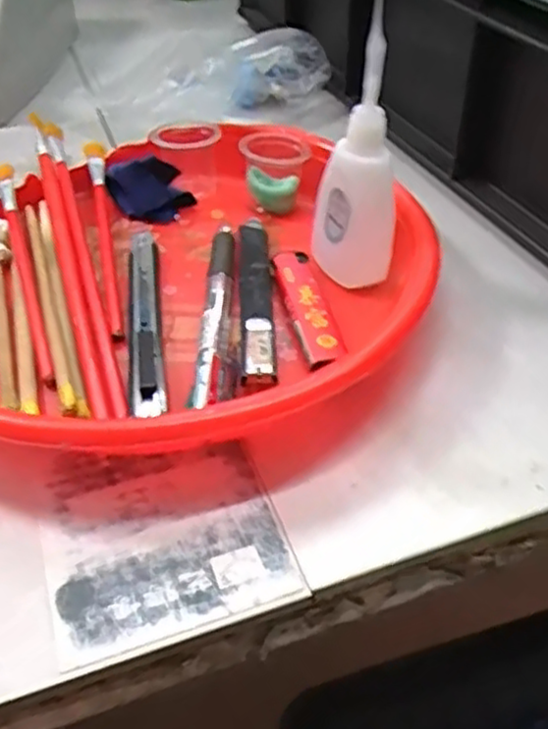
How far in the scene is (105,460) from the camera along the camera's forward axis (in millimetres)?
284

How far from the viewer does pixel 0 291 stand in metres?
0.356

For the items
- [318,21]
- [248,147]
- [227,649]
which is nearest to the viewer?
[227,649]

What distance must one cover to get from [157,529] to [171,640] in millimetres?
43

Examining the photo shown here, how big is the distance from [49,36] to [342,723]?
1.852 feet

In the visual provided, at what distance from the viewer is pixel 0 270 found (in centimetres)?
37.1

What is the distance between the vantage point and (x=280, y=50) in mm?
519

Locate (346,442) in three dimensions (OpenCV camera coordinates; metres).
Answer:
(0.029, 0.031, 0.291)

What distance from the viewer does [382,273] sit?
14.27 inches

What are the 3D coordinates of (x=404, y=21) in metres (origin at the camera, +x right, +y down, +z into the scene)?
(0.086, -0.227, 0.484)

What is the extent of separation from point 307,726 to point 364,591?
0.142 metres

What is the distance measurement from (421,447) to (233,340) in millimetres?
95

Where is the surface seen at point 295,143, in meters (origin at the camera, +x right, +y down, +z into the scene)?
(0.012, -0.121, 0.403)

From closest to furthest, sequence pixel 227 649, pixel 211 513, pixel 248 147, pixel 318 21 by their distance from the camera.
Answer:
1. pixel 227 649
2. pixel 211 513
3. pixel 248 147
4. pixel 318 21

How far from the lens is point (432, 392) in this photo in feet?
1.026

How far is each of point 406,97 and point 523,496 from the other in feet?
1.137

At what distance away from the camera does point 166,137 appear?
41.6 centimetres

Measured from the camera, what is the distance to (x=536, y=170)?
35.9 cm

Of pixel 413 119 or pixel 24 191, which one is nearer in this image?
pixel 24 191

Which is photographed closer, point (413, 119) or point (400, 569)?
point (400, 569)

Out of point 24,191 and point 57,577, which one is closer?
point 57,577

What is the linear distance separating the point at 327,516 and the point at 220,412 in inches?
2.14

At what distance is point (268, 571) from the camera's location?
0.817 feet
